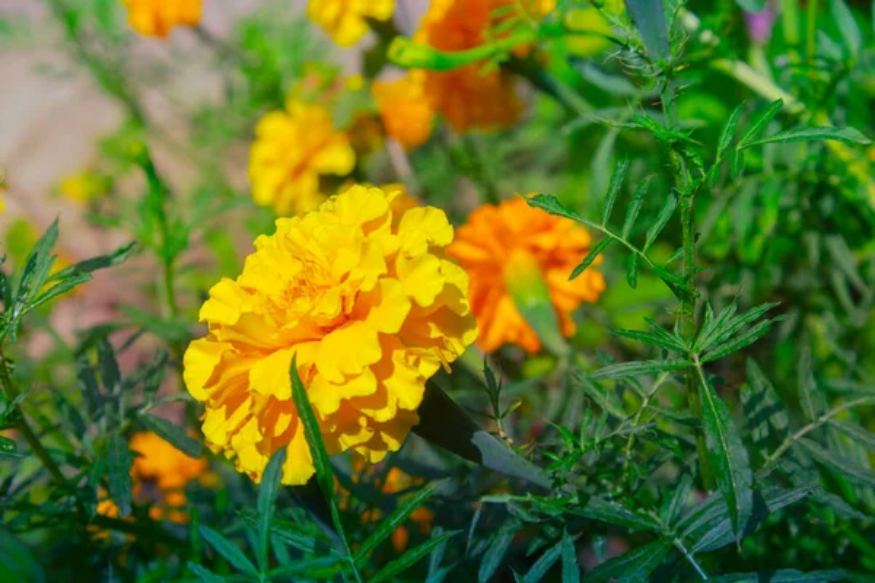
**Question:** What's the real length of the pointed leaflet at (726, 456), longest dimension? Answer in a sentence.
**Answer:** The longest measurement of the pointed leaflet at (726, 456) is around 37 mm.

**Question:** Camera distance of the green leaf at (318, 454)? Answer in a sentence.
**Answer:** Looking through the camera, the green leaf at (318, 454) is about 267 mm away.

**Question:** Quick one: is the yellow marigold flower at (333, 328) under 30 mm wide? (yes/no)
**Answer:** No.

